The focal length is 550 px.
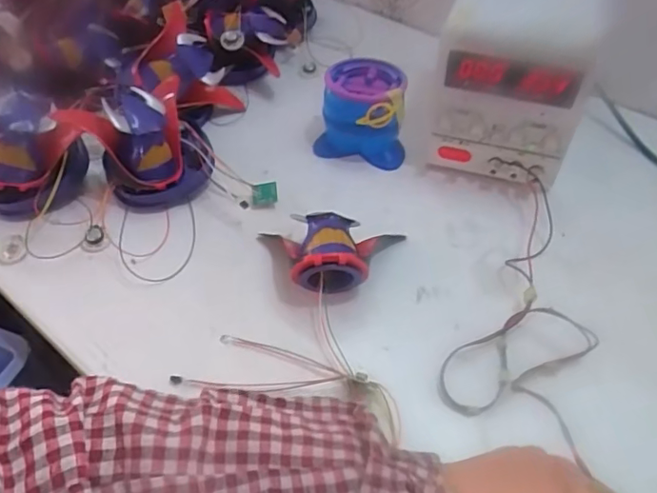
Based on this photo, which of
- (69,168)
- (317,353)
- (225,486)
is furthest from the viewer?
(69,168)

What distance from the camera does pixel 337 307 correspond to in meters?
0.448

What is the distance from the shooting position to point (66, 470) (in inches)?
9.48

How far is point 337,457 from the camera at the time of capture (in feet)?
0.927

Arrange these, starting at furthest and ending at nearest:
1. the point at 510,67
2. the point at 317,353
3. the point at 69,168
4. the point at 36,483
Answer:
the point at 69,168
the point at 510,67
the point at 317,353
the point at 36,483

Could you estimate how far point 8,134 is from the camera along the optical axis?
492 mm

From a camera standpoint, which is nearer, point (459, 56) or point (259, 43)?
point (459, 56)

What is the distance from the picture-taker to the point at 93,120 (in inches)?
18.68

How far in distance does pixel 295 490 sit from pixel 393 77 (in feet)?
1.338

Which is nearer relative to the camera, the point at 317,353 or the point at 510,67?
the point at 317,353

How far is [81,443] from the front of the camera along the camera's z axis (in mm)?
251

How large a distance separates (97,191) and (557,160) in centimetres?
43.9

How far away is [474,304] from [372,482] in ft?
0.705

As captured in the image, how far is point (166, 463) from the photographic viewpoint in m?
0.254

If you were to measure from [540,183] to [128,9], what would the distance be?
521 mm

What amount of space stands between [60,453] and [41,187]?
33.5 centimetres

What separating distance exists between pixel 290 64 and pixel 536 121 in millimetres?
320

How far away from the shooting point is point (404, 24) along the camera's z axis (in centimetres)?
79.5

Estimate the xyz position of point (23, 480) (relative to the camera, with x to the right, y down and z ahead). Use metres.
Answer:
(-0.134, 0.103, 0.242)

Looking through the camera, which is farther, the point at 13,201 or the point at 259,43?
the point at 259,43

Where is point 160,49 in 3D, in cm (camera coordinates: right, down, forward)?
(-17.4, -20.3, 56.8)

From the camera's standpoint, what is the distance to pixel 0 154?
0.494 meters

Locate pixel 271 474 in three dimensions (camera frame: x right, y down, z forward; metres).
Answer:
(-0.028, 0.112, 0.270)
